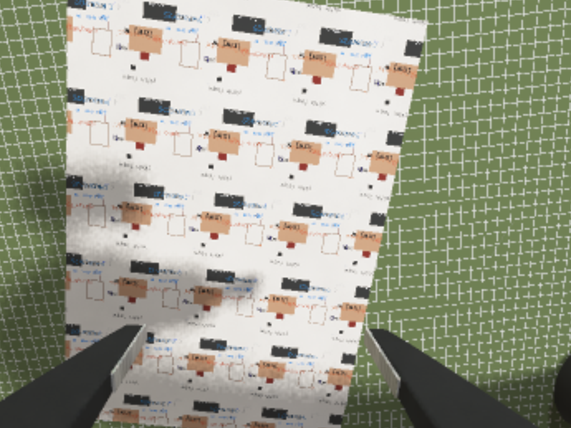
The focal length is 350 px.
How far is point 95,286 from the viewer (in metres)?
0.22

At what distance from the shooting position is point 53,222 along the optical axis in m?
0.21

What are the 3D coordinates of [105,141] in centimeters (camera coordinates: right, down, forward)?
(-11.4, -4.5, 21.2)

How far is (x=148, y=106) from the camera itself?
0.21 metres

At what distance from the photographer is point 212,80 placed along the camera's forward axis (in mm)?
215

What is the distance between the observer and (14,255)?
0.21 metres

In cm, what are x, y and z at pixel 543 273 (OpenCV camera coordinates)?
(17.8, 4.4, 26.0)

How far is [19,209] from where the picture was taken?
211 millimetres

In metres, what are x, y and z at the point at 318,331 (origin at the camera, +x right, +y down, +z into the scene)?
(0.023, 0.086, 0.246)

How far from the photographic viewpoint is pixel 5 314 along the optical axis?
21.8cm

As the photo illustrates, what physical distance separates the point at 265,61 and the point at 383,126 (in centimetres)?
8.3

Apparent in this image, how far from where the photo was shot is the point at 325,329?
0.810 feet

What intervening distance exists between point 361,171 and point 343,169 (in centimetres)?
1.2

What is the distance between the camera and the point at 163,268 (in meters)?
0.23
